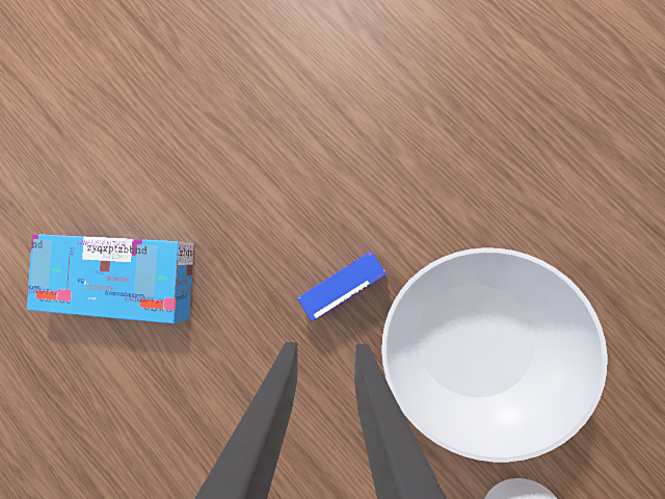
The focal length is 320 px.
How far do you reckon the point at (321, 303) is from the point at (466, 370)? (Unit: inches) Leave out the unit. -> 4.2
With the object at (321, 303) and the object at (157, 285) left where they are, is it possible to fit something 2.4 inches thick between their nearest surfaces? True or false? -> true
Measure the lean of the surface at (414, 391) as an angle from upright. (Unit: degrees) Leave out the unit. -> 40
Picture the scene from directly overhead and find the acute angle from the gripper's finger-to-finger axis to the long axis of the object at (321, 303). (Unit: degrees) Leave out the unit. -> 34
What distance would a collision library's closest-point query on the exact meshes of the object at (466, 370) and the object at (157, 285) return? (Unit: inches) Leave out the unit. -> 6.0
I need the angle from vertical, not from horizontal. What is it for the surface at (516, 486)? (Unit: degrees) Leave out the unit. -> 0
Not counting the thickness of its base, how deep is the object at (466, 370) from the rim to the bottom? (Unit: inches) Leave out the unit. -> 1.2
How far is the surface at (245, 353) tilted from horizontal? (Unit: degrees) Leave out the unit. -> 0
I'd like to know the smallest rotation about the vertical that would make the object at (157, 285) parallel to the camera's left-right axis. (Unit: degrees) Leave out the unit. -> 3
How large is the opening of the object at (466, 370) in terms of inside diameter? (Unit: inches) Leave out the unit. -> 4.6
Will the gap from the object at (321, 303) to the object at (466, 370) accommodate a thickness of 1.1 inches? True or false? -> false
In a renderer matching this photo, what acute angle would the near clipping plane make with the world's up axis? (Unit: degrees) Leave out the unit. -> 81
